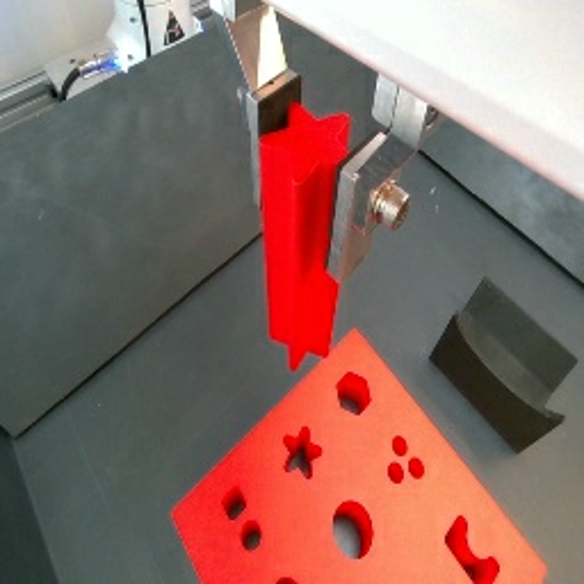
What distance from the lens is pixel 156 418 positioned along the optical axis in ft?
1.291

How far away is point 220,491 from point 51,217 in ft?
0.868

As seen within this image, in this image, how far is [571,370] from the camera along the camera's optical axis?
433 millimetres

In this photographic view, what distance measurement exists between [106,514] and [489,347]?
1.493ft

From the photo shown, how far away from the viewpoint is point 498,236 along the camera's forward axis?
0.528 metres

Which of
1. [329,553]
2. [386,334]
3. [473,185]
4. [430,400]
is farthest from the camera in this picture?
[473,185]

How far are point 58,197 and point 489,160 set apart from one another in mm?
571

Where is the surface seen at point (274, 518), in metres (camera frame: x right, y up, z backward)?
(-0.009, -0.146, -0.308)

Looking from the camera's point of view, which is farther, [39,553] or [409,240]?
[409,240]

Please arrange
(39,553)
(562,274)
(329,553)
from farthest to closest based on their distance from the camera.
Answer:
(562,274)
(39,553)
(329,553)

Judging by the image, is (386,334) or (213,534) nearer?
(213,534)

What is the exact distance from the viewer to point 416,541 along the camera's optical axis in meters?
0.303

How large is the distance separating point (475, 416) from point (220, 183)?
375mm

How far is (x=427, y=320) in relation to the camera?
0.459 meters

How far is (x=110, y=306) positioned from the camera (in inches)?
15.99

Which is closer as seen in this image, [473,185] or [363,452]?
[363,452]

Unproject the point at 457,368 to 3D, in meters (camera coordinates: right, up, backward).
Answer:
(0.195, -0.063, -0.403)

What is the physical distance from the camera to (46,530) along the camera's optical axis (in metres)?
0.342

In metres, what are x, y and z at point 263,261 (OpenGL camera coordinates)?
(-0.030, 0.035, -0.495)

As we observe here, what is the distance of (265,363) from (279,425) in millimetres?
90

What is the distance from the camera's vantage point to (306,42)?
0.502 metres

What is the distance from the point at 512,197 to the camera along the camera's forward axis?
52.2 cm

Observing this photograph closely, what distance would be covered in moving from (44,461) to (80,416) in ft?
0.149
